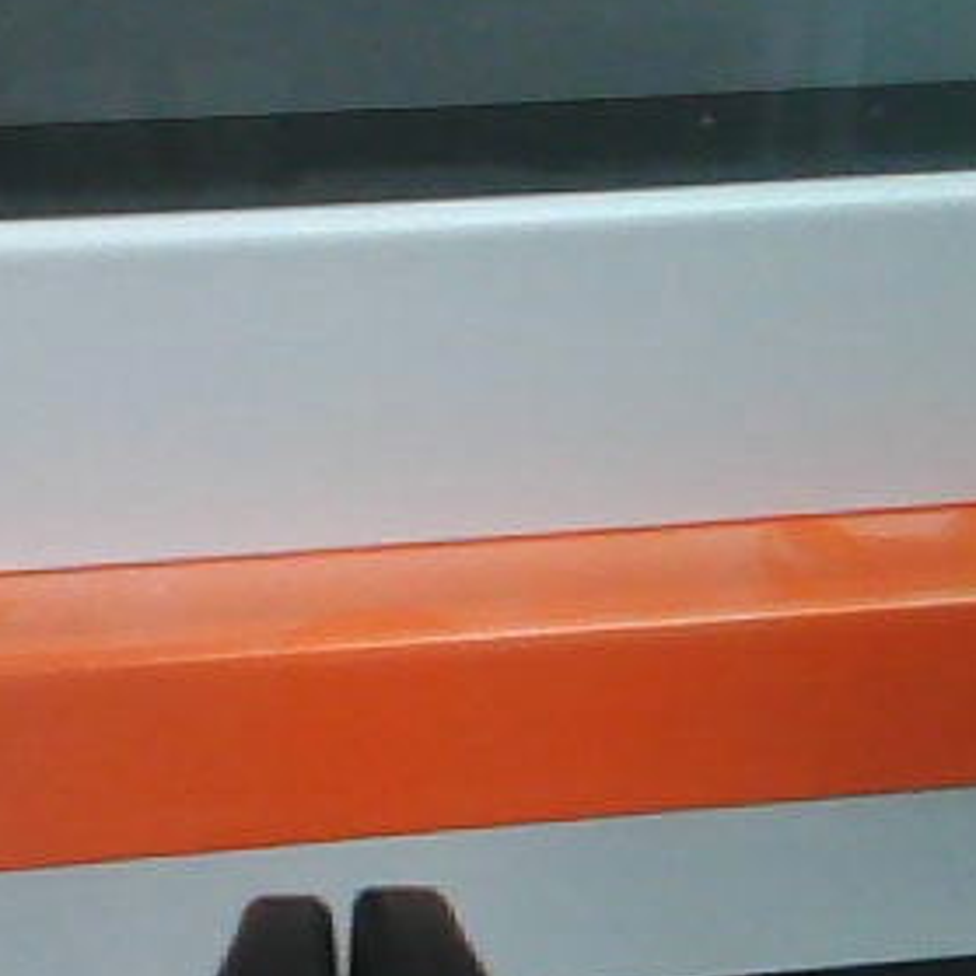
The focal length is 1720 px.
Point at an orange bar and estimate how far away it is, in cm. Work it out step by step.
Position in the image: (383, 690)
Opposite edges: (369, 549), (391, 832)
Apparent size = √((391 - 369)² + (832 - 549)²) = 284 px
Actual size ≈ 3.0 cm
Depth = focal length × actual size / apparent size = 1720 × 3.0 / 284 = 18.2 cm
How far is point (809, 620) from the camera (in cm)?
17.4
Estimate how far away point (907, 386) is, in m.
0.19
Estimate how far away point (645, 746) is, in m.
0.18
